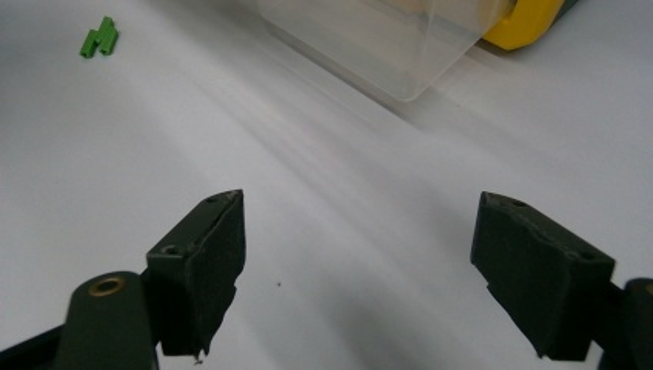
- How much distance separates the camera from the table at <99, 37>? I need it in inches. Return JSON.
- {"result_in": 9.2}
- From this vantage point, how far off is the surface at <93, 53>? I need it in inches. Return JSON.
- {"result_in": 9.1}
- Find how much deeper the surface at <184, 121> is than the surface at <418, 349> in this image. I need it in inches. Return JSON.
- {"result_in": 2.7}
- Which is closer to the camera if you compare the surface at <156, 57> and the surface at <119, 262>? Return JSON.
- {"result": "surface at <119, 262>"}
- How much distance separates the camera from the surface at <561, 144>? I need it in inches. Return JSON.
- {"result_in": 6.6}
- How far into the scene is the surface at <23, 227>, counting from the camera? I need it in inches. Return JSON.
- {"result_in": 6.5}
